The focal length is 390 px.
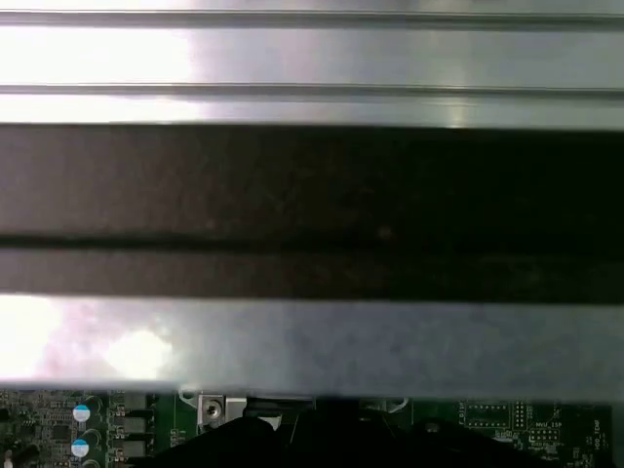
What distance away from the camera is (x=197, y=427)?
0.557 ft

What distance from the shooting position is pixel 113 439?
17.3 cm

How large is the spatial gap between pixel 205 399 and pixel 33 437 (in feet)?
0.270

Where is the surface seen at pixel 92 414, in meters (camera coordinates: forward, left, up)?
(0.171, 0.098, -0.079)

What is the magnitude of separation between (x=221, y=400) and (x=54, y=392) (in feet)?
0.257

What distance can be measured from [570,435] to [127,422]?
0.197 metres

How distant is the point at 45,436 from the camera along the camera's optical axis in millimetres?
174

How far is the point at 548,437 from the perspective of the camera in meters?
0.171

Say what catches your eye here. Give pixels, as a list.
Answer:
- case wall (312, 195)

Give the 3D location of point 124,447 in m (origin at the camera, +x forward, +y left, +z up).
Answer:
(0.168, 0.081, -0.092)

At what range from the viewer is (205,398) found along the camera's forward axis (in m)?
0.170

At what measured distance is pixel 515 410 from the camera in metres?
0.172

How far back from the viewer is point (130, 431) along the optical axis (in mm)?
167

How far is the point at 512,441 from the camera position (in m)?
0.171
